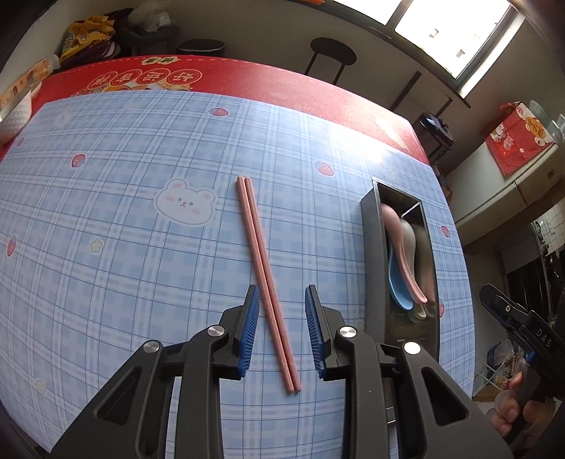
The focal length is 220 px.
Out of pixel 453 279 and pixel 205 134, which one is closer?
pixel 205 134

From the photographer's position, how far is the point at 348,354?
0.068 metres

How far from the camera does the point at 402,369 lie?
0.057 meters

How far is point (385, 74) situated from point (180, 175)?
1344mm

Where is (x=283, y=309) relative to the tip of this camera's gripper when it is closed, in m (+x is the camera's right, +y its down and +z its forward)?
(0.003, 0.034, 0.062)

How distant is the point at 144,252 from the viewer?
0.176m

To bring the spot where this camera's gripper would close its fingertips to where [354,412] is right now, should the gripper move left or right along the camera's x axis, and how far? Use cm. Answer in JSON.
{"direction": "right", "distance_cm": 1.9}

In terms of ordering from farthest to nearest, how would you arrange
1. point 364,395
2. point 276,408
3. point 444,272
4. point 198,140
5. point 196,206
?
1. point 444,272
2. point 198,140
3. point 196,206
4. point 276,408
5. point 364,395

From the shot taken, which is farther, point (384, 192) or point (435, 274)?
point (384, 192)

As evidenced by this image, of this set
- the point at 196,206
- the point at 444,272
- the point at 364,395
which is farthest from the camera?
the point at 444,272

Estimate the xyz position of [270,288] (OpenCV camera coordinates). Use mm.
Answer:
(-10, 49, 193)

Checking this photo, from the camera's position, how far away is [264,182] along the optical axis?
24.9 centimetres

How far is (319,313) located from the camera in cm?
9.4

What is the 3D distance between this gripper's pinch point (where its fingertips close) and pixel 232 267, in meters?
0.080

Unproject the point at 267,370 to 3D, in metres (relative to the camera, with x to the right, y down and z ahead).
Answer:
(-0.012, 0.119, 0.164)

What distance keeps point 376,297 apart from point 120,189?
300 millimetres

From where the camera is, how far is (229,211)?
22.0cm

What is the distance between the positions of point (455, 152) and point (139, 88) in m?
2.058

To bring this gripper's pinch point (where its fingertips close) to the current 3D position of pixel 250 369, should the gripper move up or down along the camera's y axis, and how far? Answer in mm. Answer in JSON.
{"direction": "down", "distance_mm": 81}

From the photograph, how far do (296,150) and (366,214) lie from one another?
13.0 cm

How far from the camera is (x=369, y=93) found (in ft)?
3.482

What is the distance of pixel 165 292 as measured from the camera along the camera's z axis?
0.550ft

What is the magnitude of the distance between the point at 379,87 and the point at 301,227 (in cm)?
131.8

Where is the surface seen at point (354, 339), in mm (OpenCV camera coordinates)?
(28, 39, 71)

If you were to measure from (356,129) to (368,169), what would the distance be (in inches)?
4.44

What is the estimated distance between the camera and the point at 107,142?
0.209m

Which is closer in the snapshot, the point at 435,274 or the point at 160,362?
the point at 160,362
